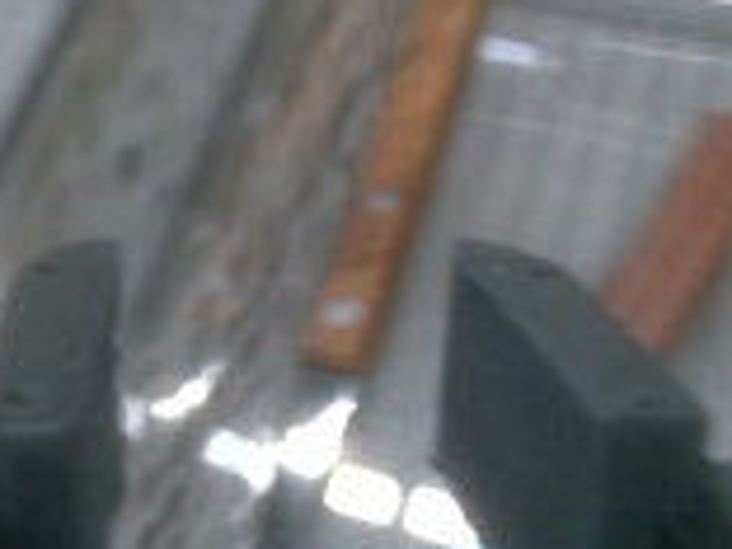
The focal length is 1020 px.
Prompt: Estimate how far from the lens the spot at column 316, row 96 is. Say it as you would aloud.
Response: twenty centimetres

Prompt: How far does the camera sit from the fork at pixel column 373, row 241? Say it as you would aloud.
Response: twenty-one centimetres

Prompt: Using depth, how far is the fork at pixel column 373, row 241 from the spot at column 133, row 143? Say it as you would aloud.
Response: five centimetres

Prompt: In terms of distance to the camera, which is greater: the spot at column 25, row 448 or the spot at column 124, row 204?
Response: the spot at column 124, row 204

Prompt: hey which is further back, the spot at column 377, row 49 or the spot at column 133, row 143
Response: the spot at column 377, row 49

Prompt: Depth reading at the spot at column 344, row 91? Say it as you would aloud.
Response: twenty-two centimetres

Prompt: How far into the scene is the spot at column 415, row 166, counting from the camera? Say it as you would aloud.
Response: twenty-two centimetres

